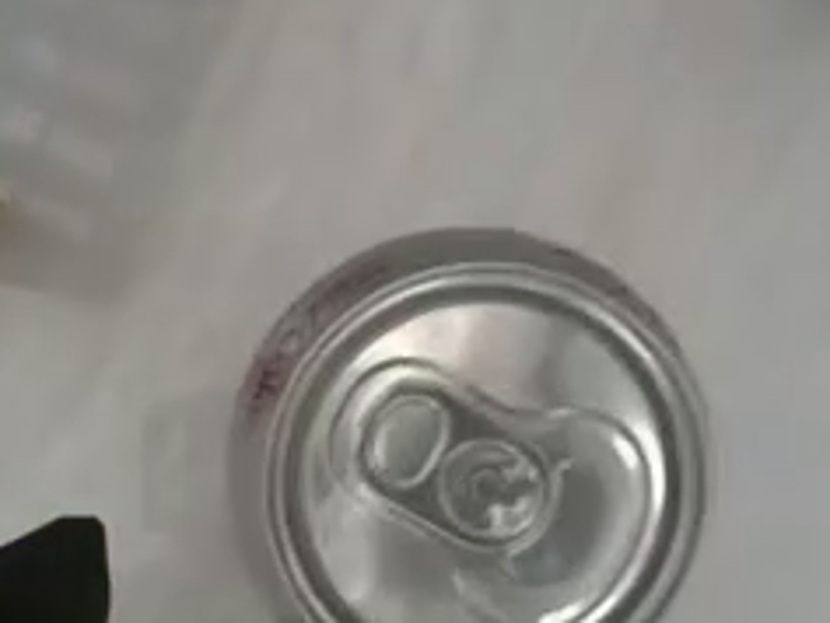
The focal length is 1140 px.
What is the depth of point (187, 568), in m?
0.252
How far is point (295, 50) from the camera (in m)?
0.252
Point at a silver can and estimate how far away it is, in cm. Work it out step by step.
Location: (467, 446)
Edges: (232, 472), (702, 472)
Size in pixels = 702 - 232 = 470 px
Physical size ~ 10.6 cm
Depth = focal length * physical size / size in pixels = 1140 * 10.6 / 470 = 25.7 cm
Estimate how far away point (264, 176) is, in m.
0.252
